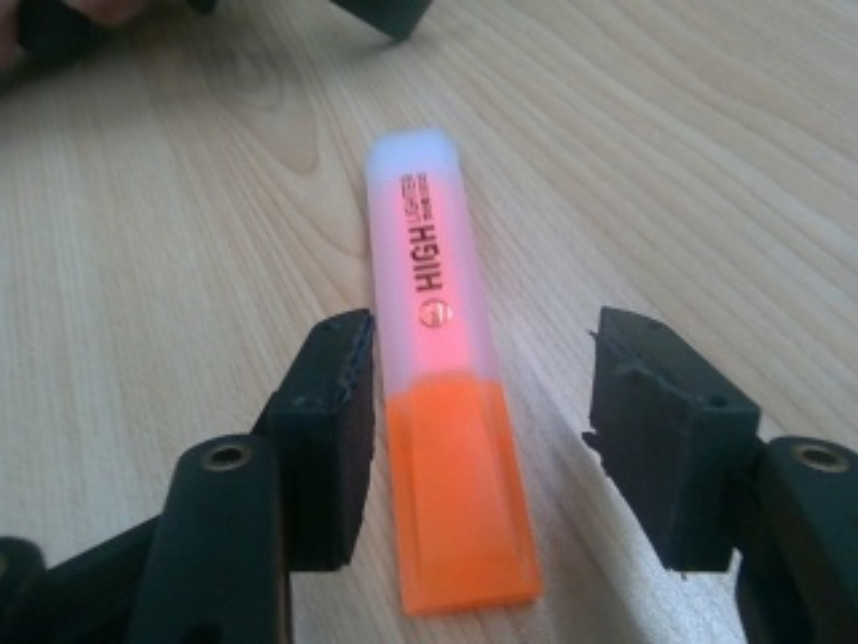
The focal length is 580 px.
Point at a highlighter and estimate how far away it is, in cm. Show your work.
Location: (438, 403)
Edges: (385, 378), (494, 364)
Span in the image = √((494 - 385)² + (378 - 364)²) = 110 px
True span ≈ 2.3 cm
Distance from the camera = focal length × true span / span in the image = 580 × 2.3 / 110 = 12.1 cm
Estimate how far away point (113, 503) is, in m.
0.123
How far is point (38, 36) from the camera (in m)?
0.205
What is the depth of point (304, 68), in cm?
20.8
